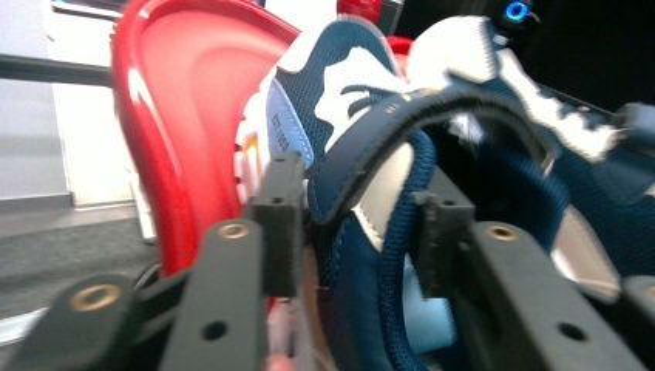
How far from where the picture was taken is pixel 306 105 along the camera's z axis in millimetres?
132

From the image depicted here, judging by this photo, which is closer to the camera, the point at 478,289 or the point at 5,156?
the point at 478,289

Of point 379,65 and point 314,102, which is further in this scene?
point 379,65

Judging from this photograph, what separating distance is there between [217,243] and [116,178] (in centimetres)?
188.3

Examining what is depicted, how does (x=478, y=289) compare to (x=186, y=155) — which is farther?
(x=186, y=155)

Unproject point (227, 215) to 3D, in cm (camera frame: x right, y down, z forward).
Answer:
(-4.4, 1.3, 14.9)

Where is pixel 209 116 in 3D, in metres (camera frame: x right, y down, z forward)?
(-0.061, -0.035, 0.173)

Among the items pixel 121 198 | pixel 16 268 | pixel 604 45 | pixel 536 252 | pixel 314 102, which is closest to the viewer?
pixel 536 252

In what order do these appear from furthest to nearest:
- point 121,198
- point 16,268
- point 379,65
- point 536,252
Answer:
point 121,198 > point 16,268 > point 379,65 > point 536,252

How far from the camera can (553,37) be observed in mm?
1130

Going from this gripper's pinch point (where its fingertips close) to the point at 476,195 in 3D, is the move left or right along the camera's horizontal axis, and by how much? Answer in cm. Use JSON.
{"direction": "right", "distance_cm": 4.4}

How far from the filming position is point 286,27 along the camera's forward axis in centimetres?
22.3

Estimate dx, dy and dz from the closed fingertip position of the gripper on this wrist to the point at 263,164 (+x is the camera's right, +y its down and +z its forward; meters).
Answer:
(-0.036, -0.011, 0.029)

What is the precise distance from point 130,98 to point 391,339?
0.144 meters

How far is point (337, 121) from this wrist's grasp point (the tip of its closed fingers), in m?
0.028

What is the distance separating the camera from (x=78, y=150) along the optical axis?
140.3cm

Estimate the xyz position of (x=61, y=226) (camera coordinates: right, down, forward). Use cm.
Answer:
(-106.6, 16.5, 133.1)

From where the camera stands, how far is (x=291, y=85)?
145mm

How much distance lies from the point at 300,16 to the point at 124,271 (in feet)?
4.254

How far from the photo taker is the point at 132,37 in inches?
6.18

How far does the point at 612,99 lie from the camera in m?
1.005

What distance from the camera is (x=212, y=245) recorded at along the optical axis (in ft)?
0.232

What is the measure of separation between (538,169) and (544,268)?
46 mm

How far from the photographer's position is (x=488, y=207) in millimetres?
115

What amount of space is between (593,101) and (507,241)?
1.290 m

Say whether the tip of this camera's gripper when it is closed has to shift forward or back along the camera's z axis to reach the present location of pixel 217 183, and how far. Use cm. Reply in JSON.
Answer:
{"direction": "forward", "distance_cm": 4.3}

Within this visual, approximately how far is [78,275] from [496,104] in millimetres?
1479
